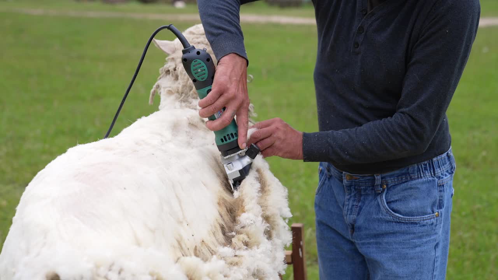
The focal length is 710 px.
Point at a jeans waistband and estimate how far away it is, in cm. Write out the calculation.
Location: (398, 174)
Endpoints: (328, 175), (454, 165)
Size in pixels = sqrt((454 - 328)^2 + (175 - 165)^2) = 126 px
Actual size: about 32.7 cm
Depth = focal length * actual size / size in pixels = 710 * 32.7 / 126 = 184.3 cm
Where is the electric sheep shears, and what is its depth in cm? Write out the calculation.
Location: (202, 87)
Endpoints: (158, 28), (247, 174)
Size in pixels = sqrt((247 - 158)^2 + (174 - 28)^2) = 171 px
Actual size: about 40.3 cm
Depth = focal length * actual size / size in pixels = 710 * 40.3 / 171 = 167.3 cm
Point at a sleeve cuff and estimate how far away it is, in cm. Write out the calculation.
Location: (229, 46)
Endpoints: (211, 44), (245, 48)
Size in pixels = sqrt((245 - 211)^2 + (48 - 44)^2) = 34 px
Actual size: about 8.2 cm
Depth = focal length * actual size / size in pixels = 710 * 8.2 / 34 = 171.2 cm
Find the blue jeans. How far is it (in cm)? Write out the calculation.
Location: (385, 221)
Endpoints: (316, 239), (451, 203)
Size in pixels = sqrt((451 - 316)^2 + (239 - 203)^2) = 140 px
Actual size: about 36.3 cm
Depth = focal length * actual size / size in pixels = 710 * 36.3 / 140 = 184.1 cm
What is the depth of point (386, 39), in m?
1.738
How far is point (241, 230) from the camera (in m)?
1.627
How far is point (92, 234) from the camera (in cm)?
139.7
